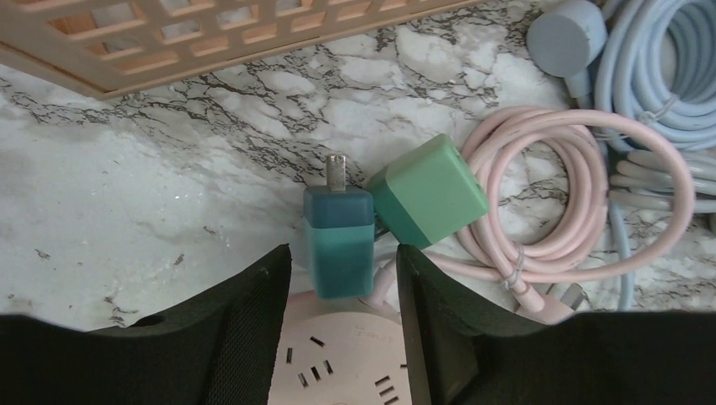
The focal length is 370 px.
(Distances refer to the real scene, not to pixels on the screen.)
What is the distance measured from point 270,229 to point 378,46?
0.355ft

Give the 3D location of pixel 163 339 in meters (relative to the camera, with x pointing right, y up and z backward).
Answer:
(-0.028, -0.019, -0.051)

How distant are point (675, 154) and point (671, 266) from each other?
0.453ft

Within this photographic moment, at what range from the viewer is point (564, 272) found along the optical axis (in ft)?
0.68

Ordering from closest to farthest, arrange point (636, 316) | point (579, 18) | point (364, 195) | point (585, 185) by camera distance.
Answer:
point (636, 316), point (364, 195), point (579, 18), point (585, 185)

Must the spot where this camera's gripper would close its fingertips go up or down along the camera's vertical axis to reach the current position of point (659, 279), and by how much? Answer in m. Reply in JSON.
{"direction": "down", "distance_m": 0.033}

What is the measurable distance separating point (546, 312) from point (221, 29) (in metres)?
0.21

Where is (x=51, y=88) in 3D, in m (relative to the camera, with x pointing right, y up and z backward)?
(-0.132, 0.051, -0.154)

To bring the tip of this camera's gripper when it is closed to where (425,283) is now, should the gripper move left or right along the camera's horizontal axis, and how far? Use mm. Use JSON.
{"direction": "right", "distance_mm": 25}

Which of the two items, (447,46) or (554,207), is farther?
(554,207)

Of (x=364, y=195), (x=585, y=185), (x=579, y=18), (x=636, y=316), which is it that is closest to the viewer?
(x=636, y=316)

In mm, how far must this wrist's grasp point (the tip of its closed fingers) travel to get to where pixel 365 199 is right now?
23

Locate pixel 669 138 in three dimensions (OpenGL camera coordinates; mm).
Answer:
(167, 37, -196)

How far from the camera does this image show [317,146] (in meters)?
0.18

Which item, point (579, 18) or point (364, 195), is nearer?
point (364, 195)

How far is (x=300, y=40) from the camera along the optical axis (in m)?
0.17

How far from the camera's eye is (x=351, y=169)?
19.0cm

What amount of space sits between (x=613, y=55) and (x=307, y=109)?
0.15 metres

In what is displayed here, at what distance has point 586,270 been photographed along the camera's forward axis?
20.6 cm

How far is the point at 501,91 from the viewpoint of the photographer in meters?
0.21

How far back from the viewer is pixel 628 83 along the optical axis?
0.18 meters

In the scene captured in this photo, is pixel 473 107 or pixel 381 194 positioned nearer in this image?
pixel 381 194

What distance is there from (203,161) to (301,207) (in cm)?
5.1

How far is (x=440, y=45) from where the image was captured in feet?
0.64

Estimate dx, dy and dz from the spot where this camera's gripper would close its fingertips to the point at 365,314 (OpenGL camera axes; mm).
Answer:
(9, -32, -22)

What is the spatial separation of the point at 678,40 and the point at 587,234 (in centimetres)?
13.5

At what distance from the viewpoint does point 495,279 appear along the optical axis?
20.8 cm
